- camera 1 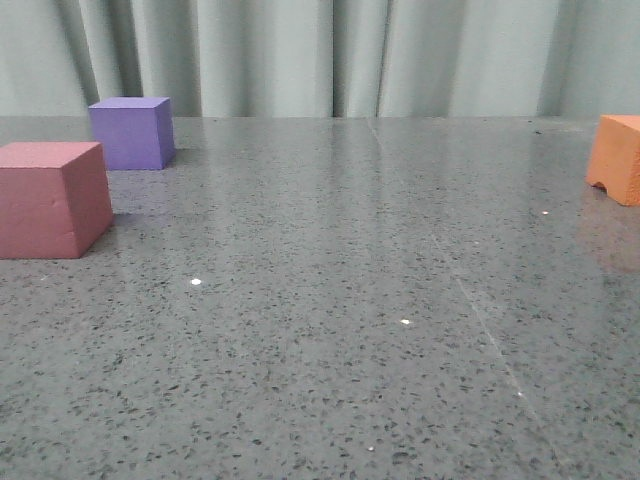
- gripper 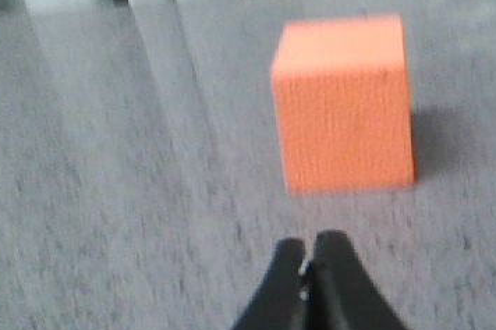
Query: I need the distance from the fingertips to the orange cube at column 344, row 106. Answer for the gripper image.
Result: I'd put it at 0.19 m.
